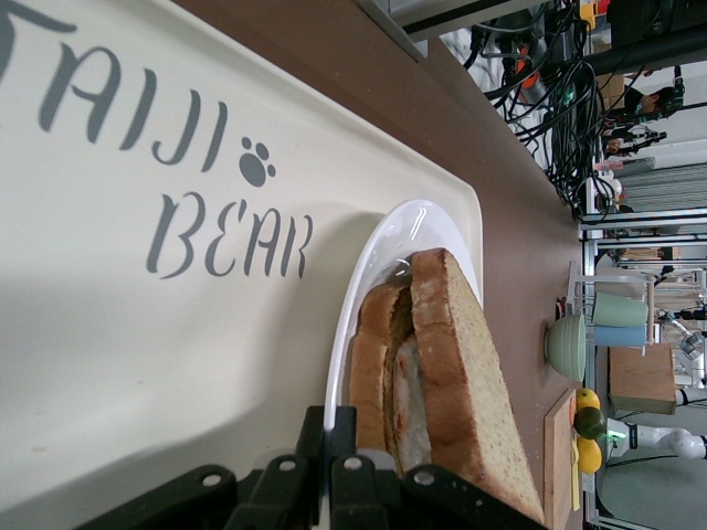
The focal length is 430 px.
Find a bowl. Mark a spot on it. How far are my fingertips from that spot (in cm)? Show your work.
Where the fingertips would meet: pixel (330, 431), depth ≈ 16.4 cm
Bowl: pixel (566, 337), depth ≈ 73.6 cm
Forward = object depth - fingertip depth = 73.6 - 16.4 = 57.2 cm
Right of the fingertips ≈ 37.2 cm
Down from the fingertips ≈ 5.4 cm
Straight-line distance = √(forward² + right² + down²) = √(57.2² + 37.2² + 5.4²) = 68.4 cm
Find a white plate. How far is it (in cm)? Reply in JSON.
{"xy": [418, 225], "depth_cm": 24.0}
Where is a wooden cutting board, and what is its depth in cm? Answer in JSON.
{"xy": [558, 420], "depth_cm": 77.4}
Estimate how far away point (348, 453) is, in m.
0.13
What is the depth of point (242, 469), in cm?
16.6
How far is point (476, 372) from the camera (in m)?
0.20
